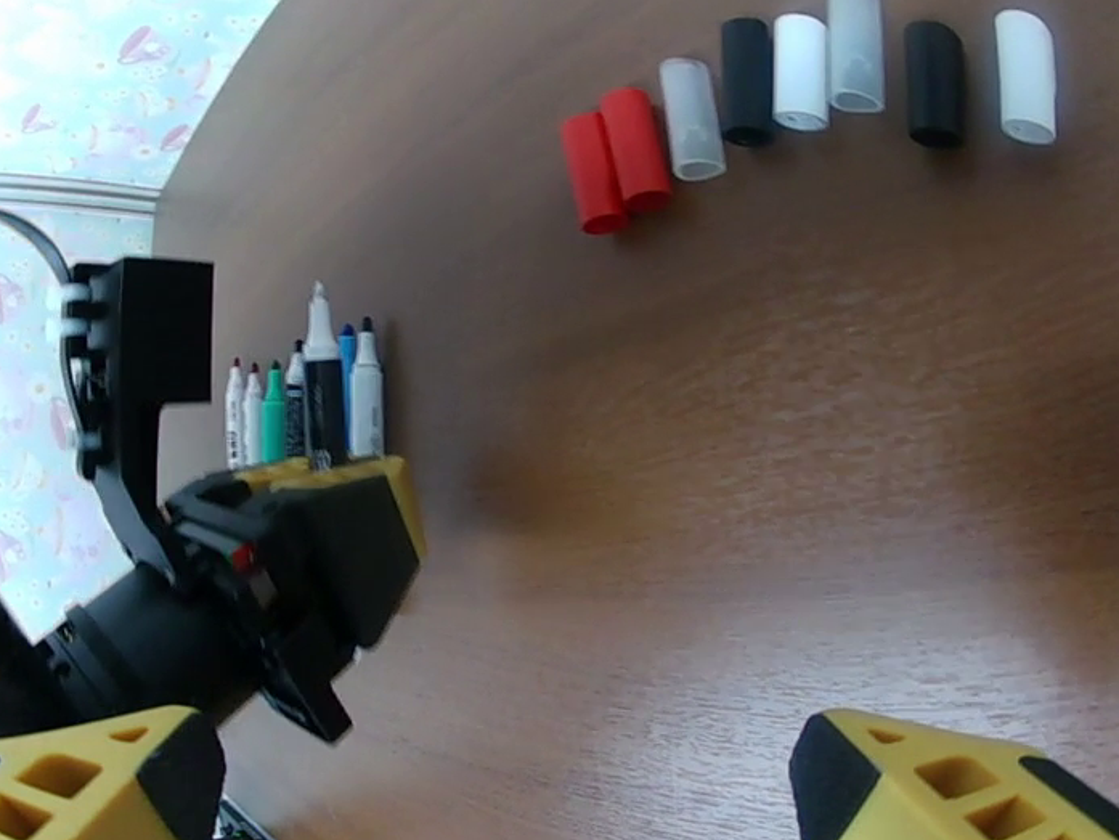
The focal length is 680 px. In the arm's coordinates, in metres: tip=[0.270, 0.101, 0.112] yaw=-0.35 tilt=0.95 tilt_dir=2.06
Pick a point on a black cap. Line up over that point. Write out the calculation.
Black cap: pixel (935, 52)
Where the gripper would land: (813, 617)
Offset right in the picture ≈ 0.054 m
Offset up in the picture ≈ 0.137 m
Picture right, in the arm's axes = (cos(yaw), sin(yaw)) = (cos(-0.35), sin(-0.35)) = (0.939, -0.343)
Picture up, in the arm's axes = (-sin(yaw), cos(yaw)) = (0.343, 0.939)
Move = offset right × picture right + offset up × picture up = 0.054 × (0.939, -0.343) + 0.137 × (0.343, 0.939) = (0.098, 0.110) m
Goal = tip + move = (0.270, 0.101) + (0.098, 0.110) = (0.368, 0.211) m
Length of the move = √(0.098² + 0.110²) = 0.147 m
Lined up before the move (within 0.02 m)? 0.147 ≥ 0.02, so no
